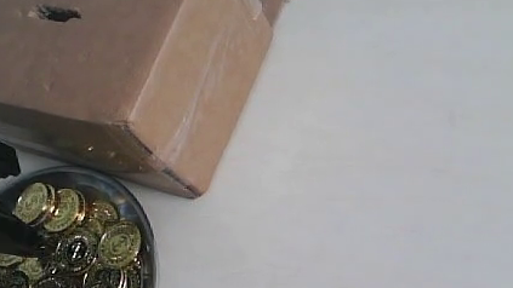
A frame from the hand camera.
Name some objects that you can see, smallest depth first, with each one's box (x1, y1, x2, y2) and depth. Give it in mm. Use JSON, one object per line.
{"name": "gold coin", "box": [98, 221, 141, 267], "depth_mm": 409}
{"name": "gold coin", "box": [56, 227, 99, 273], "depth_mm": 425}
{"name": "gold coin", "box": [89, 201, 119, 224], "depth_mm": 434}
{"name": "gold coin", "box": [18, 258, 44, 281], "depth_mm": 437}
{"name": "gold coin", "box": [44, 189, 85, 234], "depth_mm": 442}
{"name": "gold coin", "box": [13, 183, 56, 225], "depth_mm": 451}

